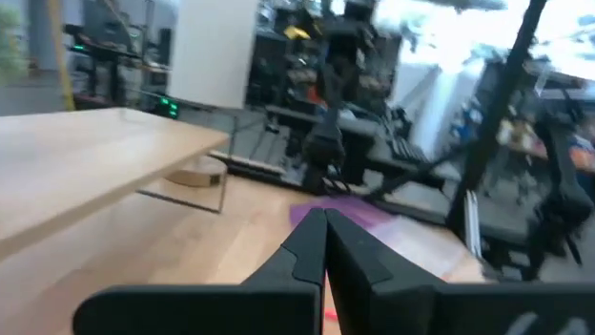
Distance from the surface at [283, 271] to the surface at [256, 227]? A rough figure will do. 486 millimeters
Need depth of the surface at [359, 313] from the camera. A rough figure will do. 66 millimeters
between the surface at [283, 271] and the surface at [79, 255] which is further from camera the surface at [79, 255]
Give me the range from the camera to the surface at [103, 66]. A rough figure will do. 3587 millimeters
